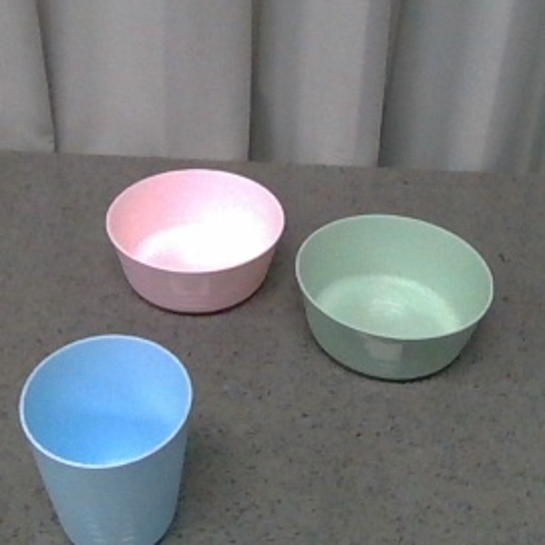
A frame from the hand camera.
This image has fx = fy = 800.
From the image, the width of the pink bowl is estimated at 11.4 cm.
